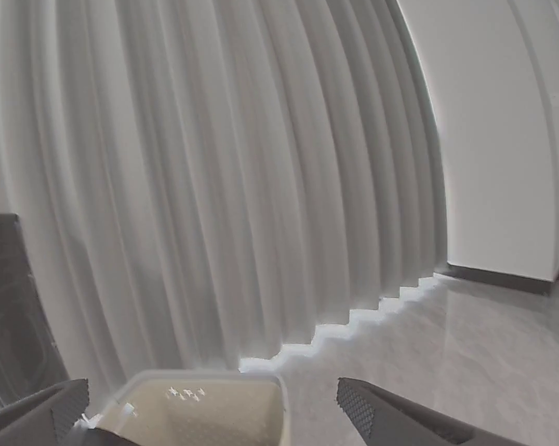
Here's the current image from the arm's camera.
lens-to-point at x=209, y=110 distance: 0.964 m
excess range of the point at x=290, y=157 relative to the point at x=5, y=336: 0.717 m
the point at x=383, y=129 range from camera: 1.409 m
